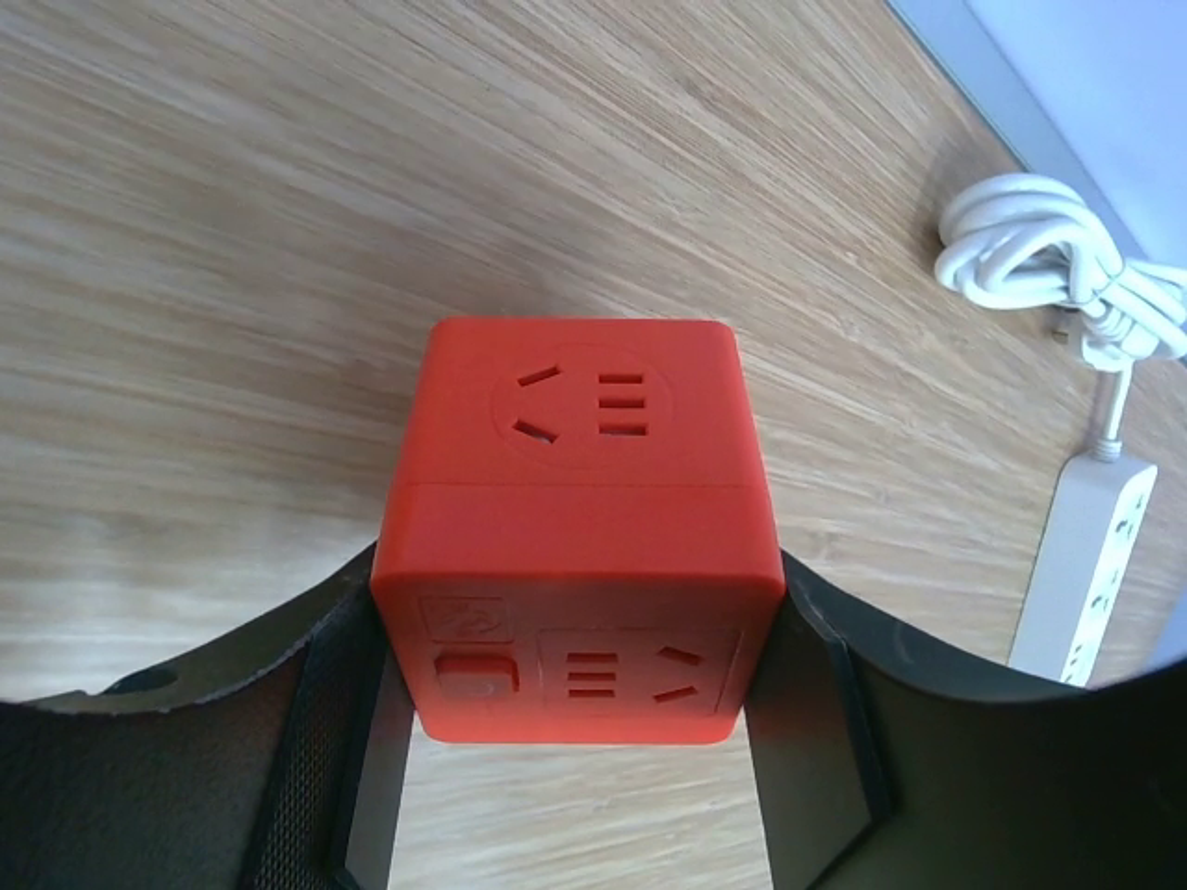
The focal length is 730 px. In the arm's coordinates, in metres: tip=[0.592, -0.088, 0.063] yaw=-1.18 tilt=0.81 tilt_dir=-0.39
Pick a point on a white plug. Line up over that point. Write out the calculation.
White plug: pixel (1102, 495)
Going straight down, the gripper lands at: (484, 479)
Offset right in the image: about 0.354 m
Offset up in the image: about -0.084 m
Image right, in the arm's axes = (cos(yaw), sin(yaw)) = (cos(-1.18), sin(-1.18)) = (0.381, -0.925)
Image up, in the arm's axes = (-sin(yaw), cos(yaw)) = (0.925, 0.381)
Move = offset right * image right + offset up * image up = 0.354 * (0.381, -0.925) + (-0.084) * (0.925, 0.381) = (0.057, -0.359) m
Goal = tip + move = (0.592, -0.088) + (0.057, -0.359) = (0.649, -0.447) m
Distance to move = sqrt(0.057^2 + (-0.359)^2) = 0.363 m
Lined up before moving (within 0.02 m)? 0.363 >= 0.02, so no
